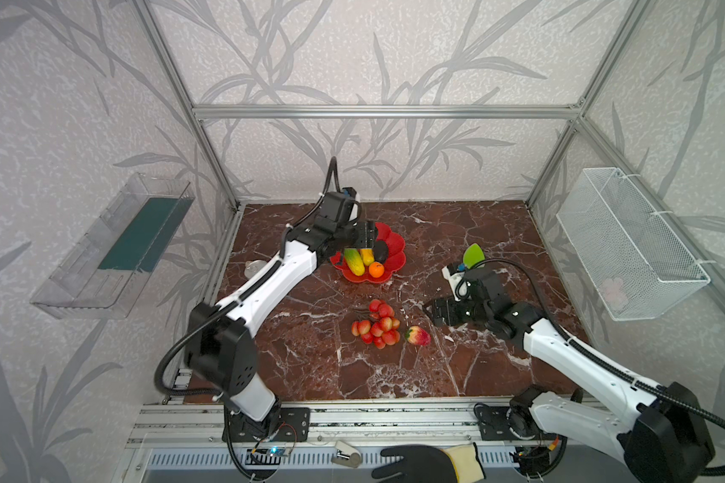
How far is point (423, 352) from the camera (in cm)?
87.1
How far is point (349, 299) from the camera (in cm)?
97.6
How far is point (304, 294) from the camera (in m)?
0.986
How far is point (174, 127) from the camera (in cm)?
91.3
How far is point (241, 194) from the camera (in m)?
1.238
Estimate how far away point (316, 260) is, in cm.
58.3
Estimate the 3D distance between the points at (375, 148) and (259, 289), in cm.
74.2
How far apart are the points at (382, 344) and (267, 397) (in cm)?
33.2
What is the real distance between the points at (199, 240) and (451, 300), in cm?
83.6
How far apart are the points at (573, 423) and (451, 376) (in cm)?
31.7
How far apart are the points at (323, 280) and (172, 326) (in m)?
0.452
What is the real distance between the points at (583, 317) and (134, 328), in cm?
127.3
